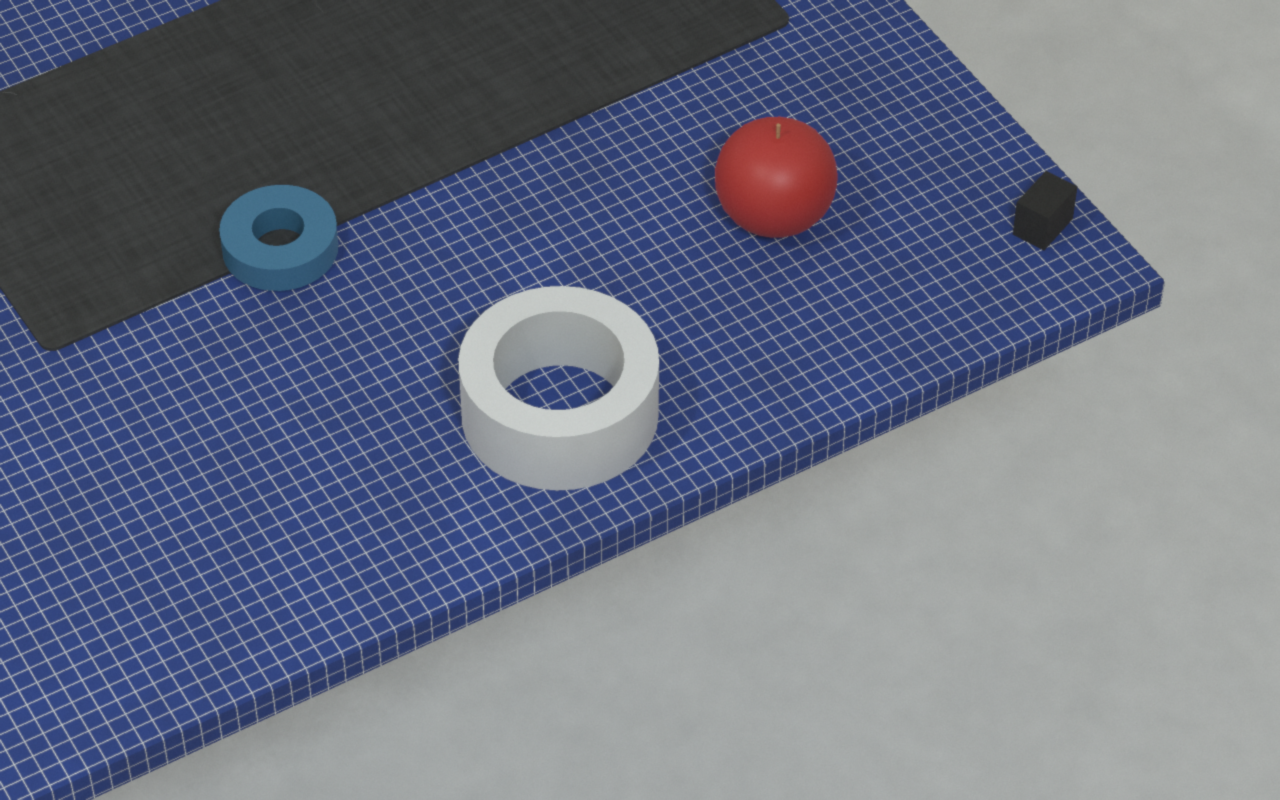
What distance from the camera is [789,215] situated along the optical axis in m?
2.08

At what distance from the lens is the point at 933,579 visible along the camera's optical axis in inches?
114.05

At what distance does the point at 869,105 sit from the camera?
7.214 ft

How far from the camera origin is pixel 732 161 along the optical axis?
6.843 feet

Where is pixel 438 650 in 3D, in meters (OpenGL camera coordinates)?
(-0.166, -0.207, -2.848)

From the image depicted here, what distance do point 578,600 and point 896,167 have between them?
2.665 feet

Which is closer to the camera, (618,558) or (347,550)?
(347,550)

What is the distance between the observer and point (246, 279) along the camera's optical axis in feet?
6.86

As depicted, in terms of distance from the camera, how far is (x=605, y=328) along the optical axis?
2013mm

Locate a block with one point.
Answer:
[1044,210]

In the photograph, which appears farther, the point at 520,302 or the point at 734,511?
the point at 734,511

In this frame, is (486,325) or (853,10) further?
(853,10)

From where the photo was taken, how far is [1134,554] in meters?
2.92

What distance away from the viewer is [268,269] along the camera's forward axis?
207.6 cm

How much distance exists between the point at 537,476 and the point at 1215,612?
1048mm

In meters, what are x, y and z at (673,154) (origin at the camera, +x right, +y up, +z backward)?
(0.021, 0.154, -2.170)

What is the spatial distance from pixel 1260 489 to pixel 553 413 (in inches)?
45.40

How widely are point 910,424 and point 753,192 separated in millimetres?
956
